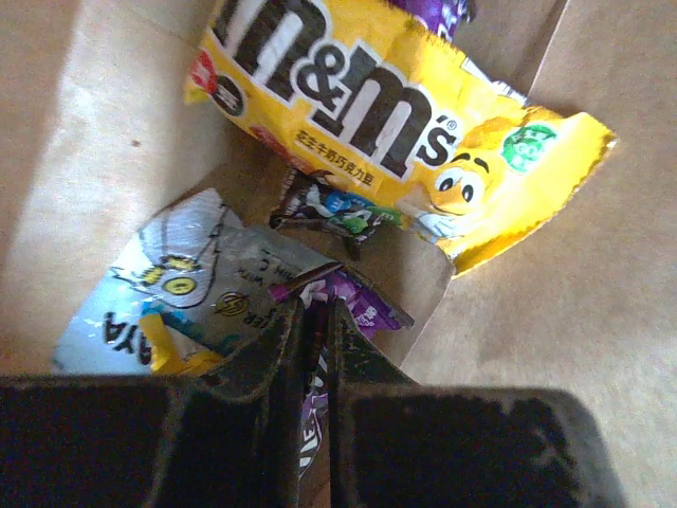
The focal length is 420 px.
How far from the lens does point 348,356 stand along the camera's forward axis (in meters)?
0.091

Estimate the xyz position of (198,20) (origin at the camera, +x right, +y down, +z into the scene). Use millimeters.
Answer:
(-50, -85, 148)

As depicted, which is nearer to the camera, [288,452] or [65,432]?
[65,432]

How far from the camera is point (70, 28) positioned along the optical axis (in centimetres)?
13.5

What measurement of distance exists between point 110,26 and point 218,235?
0.079m

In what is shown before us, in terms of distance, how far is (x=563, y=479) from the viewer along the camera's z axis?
0.029m

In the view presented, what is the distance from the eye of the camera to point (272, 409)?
0.064m

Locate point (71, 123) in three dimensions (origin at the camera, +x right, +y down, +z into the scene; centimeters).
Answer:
(-9.5, -4.7, 14.6)

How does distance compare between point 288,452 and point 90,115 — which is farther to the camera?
point 90,115

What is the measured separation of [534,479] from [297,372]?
73 millimetres

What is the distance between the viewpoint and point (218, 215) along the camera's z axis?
15.6 centimetres

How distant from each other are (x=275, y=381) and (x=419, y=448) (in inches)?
1.96

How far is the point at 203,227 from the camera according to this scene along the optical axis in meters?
0.155

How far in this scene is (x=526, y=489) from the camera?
0.029 m

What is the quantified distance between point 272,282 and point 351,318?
4.6 centimetres

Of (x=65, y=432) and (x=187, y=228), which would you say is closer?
(x=65, y=432)

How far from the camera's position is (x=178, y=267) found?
15.7 cm

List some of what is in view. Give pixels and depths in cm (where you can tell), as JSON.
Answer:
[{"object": "yellow packet", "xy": [349, 101]}, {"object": "purple wrapper", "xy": [357, 298], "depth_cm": 14.7}]
